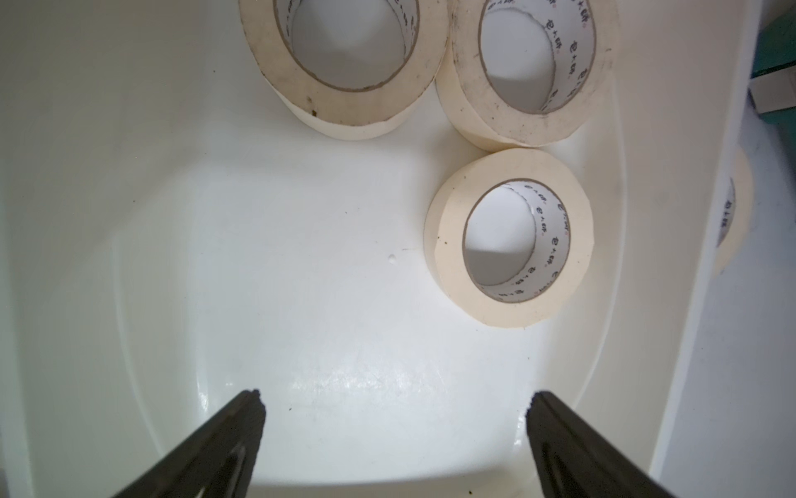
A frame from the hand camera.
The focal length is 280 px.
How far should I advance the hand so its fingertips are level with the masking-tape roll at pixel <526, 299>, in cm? 10
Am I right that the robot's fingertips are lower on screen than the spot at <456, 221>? yes
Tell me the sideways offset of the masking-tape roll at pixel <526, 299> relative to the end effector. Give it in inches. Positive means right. 4
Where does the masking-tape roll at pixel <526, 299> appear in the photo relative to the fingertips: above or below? above
